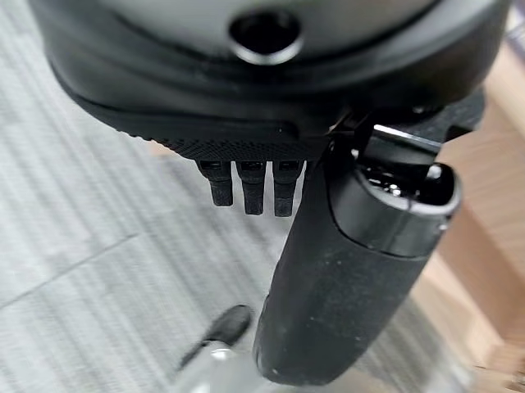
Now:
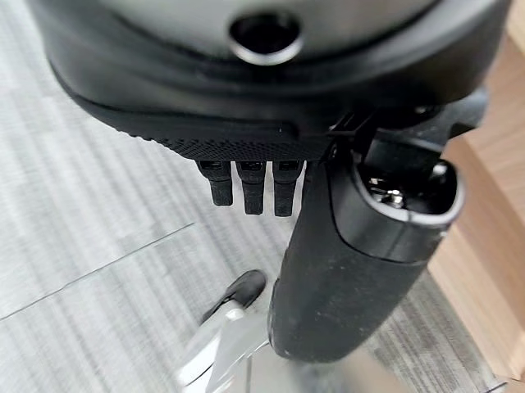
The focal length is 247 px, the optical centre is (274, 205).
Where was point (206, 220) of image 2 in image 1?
[151, 229]
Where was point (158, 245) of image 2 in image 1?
[96, 260]
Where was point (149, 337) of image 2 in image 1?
[90, 366]
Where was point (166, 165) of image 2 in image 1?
[103, 172]
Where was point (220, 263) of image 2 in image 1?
[170, 275]
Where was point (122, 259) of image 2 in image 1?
[53, 279]
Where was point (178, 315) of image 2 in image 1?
[123, 338]
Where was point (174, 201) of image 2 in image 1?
[113, 210]
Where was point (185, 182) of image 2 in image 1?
[126, 189]
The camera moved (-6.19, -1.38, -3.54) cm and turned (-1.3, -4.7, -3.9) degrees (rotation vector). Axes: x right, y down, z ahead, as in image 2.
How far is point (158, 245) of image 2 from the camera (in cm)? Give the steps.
Match in image 1: (96, 260)
Lens distortion: small
Without the rotation = (96, 260) rotated by (1.3, 4.7, 3.9) degrees = (123, 241)
Shift in x = 123 − 158 = -35 px
Pixels from centre = 123 − 274 = -151 px
Depth = (focal length × move right − pixels from centre × move ahead) / shift = (247 × (-6.19) − (-151) × (-3.54)) / (-35) = (-1528.93 − 534.54) / (-35) = -2063.47 / (-35) = 59.0 cm
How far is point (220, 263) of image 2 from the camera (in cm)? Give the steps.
Match in image 1: (170, 275)
Lens distortion: small
Without the rotation = (170, 275) rotated by (1.3, 4.7, 3.9) degrees = (190, 261)
Shift in x = 190 − 220 = -30 px
Pixels from centre = 190 − 274 = -84 px
Depth = (focal length × move right − pixels from centre × move ahead) / shift = (247 × (-6.19) − (-84) × (-3.54)) / (-30) = (-1528.93 − 297.36) / (-30) = -1826.29 / (-30) = 60.9 cm
